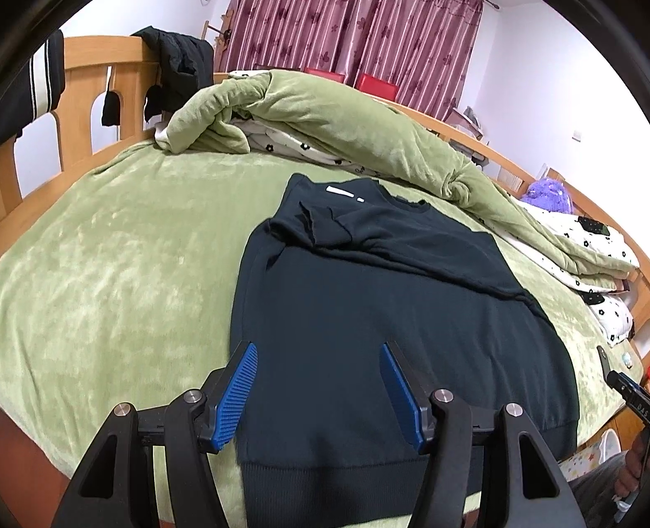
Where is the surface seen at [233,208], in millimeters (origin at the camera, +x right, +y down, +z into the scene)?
(-155, -96, 410)

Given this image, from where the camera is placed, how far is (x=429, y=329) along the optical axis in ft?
0.947

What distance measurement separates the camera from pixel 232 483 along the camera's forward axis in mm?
121

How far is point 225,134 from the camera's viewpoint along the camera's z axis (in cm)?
62.7

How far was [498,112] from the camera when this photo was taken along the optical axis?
1648mm

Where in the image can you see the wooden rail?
[87,96]

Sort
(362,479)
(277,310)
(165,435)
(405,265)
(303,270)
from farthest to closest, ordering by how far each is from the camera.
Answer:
(405,265), (303,270), (277,310), (362,479), (165,435)

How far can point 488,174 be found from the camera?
1.854 metres

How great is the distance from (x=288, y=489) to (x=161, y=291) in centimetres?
23.1

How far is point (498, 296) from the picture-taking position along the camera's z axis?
0.392 meters

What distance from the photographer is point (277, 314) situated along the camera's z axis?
24.6 centimetres

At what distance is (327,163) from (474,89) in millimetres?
2546

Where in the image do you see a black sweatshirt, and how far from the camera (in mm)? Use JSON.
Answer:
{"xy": [385, 324], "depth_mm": 276}

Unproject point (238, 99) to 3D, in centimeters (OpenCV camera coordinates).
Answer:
(-23.1, -45.3, 56.3)

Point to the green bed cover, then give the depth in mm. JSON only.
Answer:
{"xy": [115, 283], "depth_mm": 226}

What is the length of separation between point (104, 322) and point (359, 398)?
261 millimetres

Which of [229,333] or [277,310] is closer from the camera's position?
[229,333]

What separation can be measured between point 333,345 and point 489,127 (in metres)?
2.613

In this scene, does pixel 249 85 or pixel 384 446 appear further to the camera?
pixel 249 85

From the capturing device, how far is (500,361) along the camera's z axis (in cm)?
26.4
